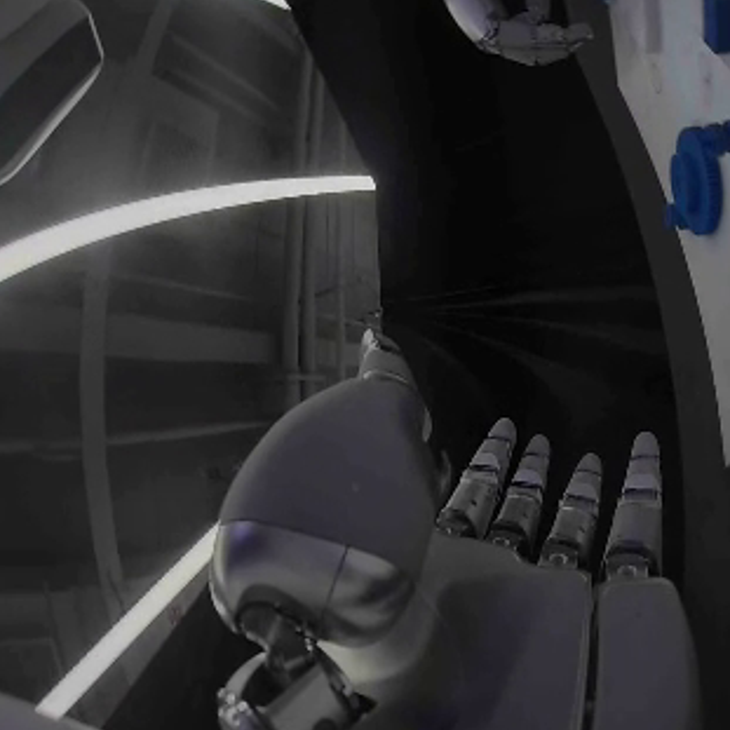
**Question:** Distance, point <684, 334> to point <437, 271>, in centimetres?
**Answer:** 118.3 cm

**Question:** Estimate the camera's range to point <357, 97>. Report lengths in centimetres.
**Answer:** 127.5 cm

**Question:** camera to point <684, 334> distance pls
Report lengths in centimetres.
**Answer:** 18.6 cm

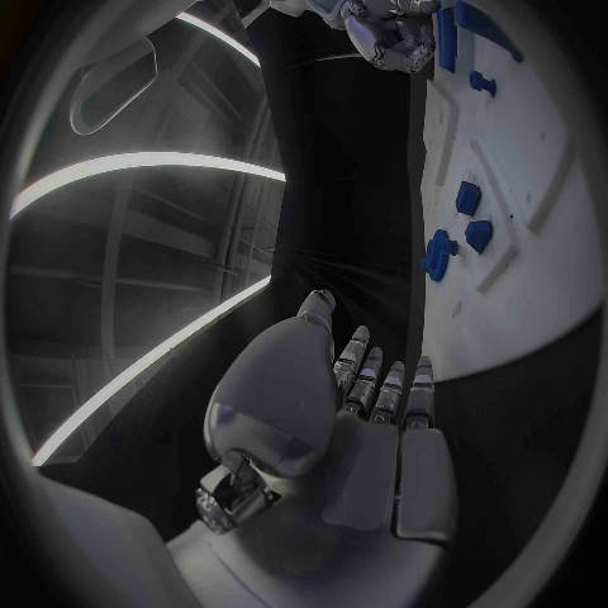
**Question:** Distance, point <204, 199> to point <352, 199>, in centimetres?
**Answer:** 193.0 cm

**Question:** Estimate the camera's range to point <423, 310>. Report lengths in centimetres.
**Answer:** 25.9 cm

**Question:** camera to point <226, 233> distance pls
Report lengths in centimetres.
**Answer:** 196.9 cm

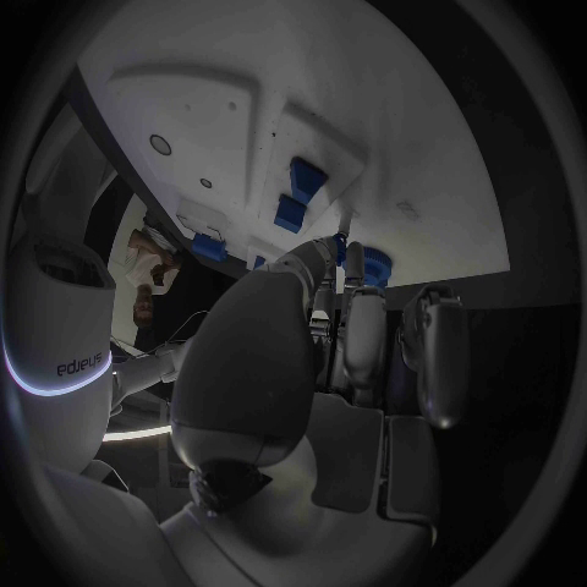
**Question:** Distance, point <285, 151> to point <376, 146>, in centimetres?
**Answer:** 5.0 cm

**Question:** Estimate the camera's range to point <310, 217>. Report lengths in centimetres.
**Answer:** 13.6 cm

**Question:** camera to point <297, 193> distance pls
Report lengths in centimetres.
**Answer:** 8.7 cm

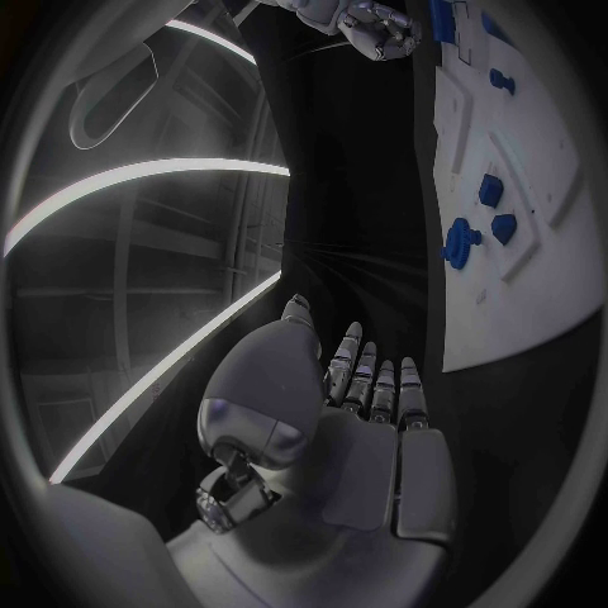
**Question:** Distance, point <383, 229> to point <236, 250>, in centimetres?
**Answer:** 180.6 cm

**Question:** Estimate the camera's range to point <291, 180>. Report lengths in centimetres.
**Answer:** 154.1 cm

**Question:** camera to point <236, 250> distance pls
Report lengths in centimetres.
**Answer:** 211.2 cm

